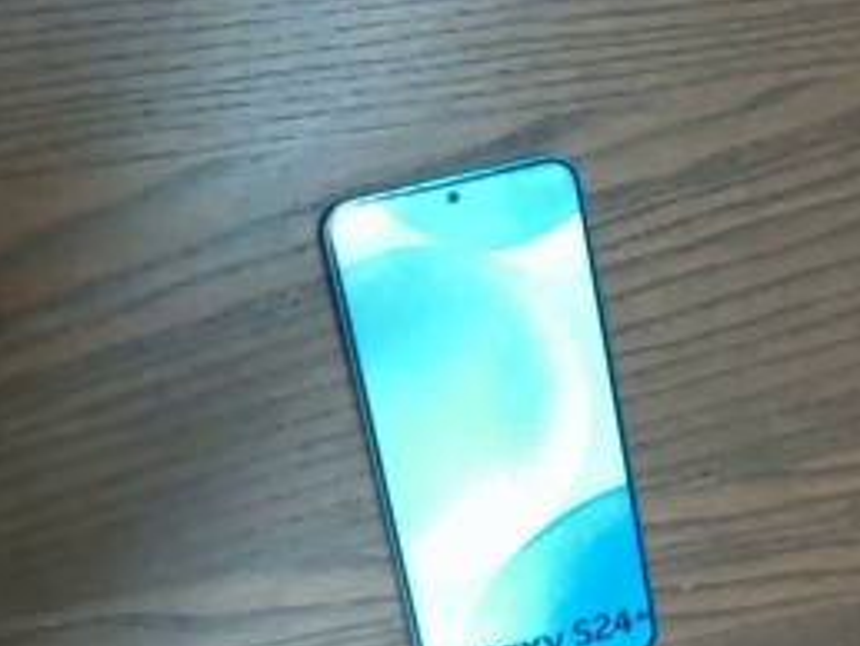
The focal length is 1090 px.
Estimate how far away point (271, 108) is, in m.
0.299
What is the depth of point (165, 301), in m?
0.302
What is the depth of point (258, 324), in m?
0.308
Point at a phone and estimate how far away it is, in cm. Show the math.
Pixel: (458, 251)
Edge pixels: (375, 460), (619, 406)
Size in the image = √((619 - 375)² + (460 - 406)²) = 250 px
Physical size ≈ 7.4 cm
Distance = focal length × physical size / size in the image = 1090 × 7.4 / 250 = 32.3 cm
